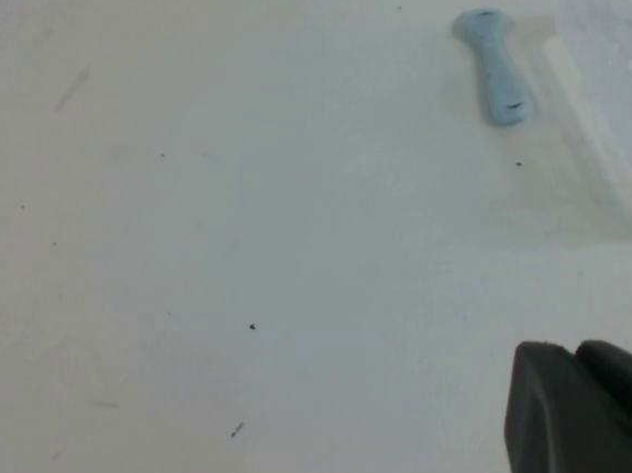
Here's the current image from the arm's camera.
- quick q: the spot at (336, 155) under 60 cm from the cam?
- yes
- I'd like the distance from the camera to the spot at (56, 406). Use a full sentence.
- Relative to the camera, the spot at (56, 406) sits at a depth of 27.4 cm.
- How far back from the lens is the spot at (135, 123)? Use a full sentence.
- From the lens, the spot at (135, 123) is about 44.9 cm away.
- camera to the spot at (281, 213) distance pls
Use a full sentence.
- Along the camera's viewing axis, the spot at (281, 213) is 35.5 cm out.
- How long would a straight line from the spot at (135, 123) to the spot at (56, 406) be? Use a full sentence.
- As the crow flies, the spot at (135, 123) to the spot at (56, 406) is 22.8 cm.
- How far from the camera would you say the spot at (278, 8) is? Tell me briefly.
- The depth at the spot at (278, 8) is 56.9 cm.
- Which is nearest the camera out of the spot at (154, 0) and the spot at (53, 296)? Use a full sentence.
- Measured from the camera, the closer of the spot at (154, 0) and the spot at (53, 296) is the spot at (53, 296).
